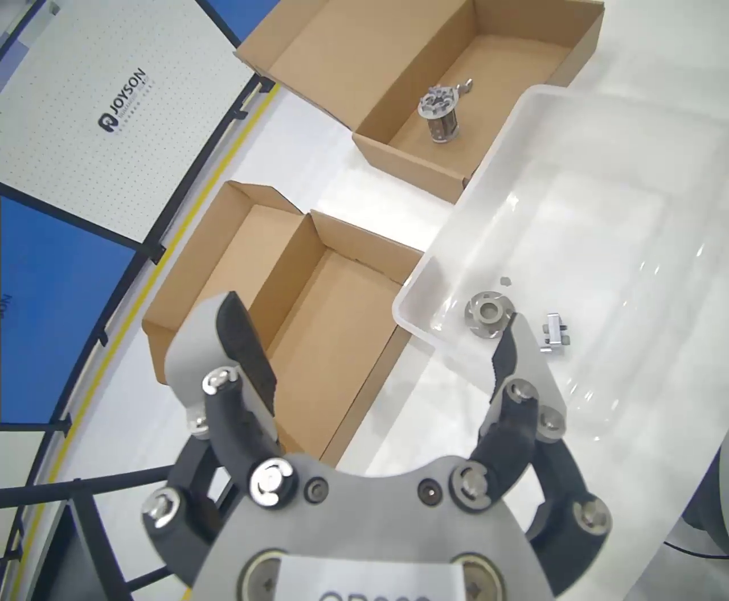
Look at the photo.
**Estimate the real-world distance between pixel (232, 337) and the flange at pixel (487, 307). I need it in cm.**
Approx. 28.0 cm.

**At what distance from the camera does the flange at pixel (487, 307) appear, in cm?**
Approx. 30.3 cm.

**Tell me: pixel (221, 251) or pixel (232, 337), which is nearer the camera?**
Pixel (232, 337).

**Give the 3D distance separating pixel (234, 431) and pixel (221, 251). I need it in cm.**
Approx. 52.2 cm.

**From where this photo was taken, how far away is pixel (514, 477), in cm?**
Approx. 6.5 cm.

